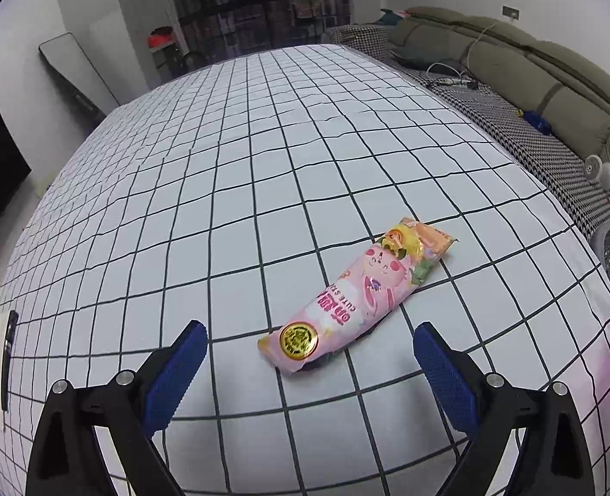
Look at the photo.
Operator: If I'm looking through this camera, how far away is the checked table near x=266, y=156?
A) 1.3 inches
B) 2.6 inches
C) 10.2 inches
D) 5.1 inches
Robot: C) 10.2 inches
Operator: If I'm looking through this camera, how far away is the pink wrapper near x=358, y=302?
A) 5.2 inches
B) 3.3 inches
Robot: A) 5.2 inches
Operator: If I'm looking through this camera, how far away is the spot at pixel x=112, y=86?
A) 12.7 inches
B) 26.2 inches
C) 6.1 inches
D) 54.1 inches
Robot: D) 54.1 inches
